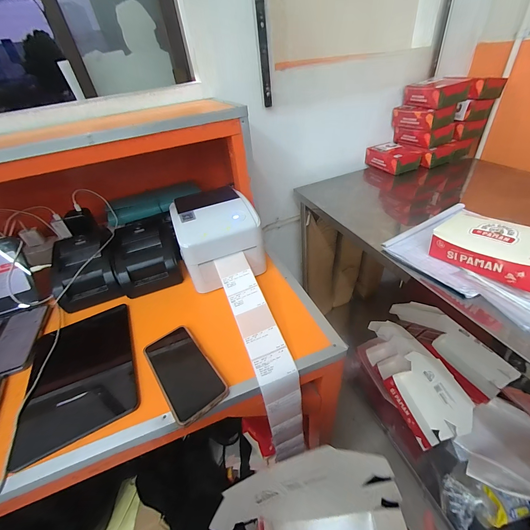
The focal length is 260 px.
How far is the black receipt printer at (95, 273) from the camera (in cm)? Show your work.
Endpoints: (75, 236), (89, 307)
Physical size ≈ 16.6 cm
Size in the image = √((89 − 75)² + (307 − 236)²) = 72 px
Depth = focal length × physical size / size in the image = 260 × 16.6 / 72 = 59.9 cm
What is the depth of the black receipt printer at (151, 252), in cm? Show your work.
Endpoints: (134, 222), (155, 291)
Physical size ≈ 17.2 cm
Size in the image = √((155 − 134)² + (291 − 222)²) = 72 px
Depth = focal length × physical size / size in the image = 260 × 17.2 / 72 = 62.1 cm
